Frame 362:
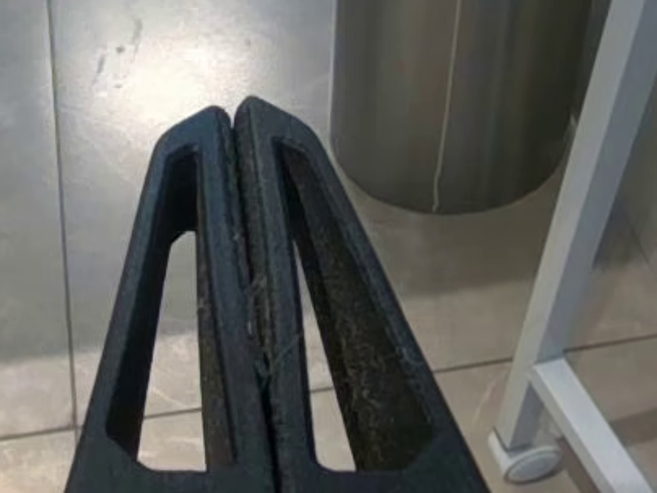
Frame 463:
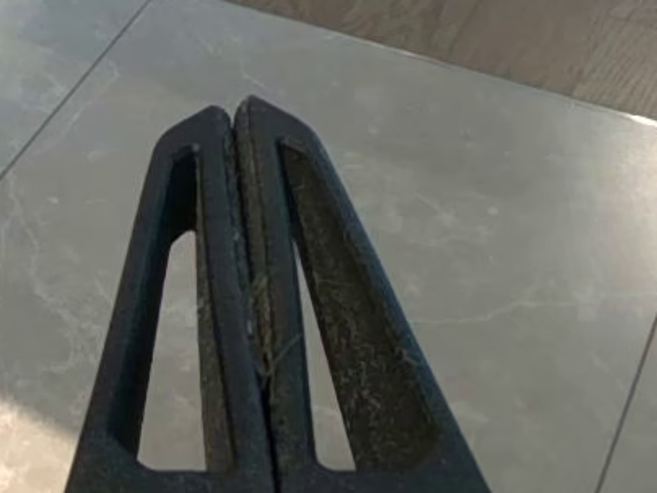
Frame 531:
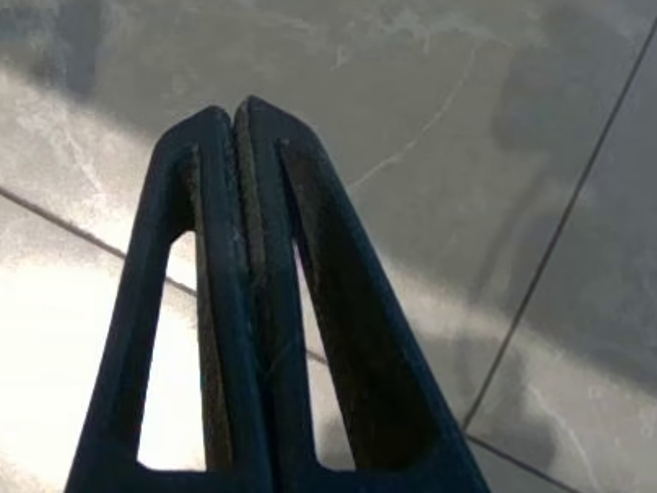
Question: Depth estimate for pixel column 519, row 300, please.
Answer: Approx. 25.8 in

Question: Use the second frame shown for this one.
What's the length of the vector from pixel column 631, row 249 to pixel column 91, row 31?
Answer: Approx. 22.8 in

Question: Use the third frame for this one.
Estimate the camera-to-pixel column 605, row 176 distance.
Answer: Approx. 26.3 in

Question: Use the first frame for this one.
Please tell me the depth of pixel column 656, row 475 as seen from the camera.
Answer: Approx. 32.4 in

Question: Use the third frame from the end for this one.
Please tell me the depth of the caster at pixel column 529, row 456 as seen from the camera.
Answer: Approx. 30.6 in

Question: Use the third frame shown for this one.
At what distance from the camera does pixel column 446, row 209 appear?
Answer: Approx. 26.0 in

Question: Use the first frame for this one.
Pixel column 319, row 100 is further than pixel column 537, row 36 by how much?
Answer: Approx. 8.0 in

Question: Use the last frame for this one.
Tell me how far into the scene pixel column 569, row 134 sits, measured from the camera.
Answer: Approx. 26.4 in

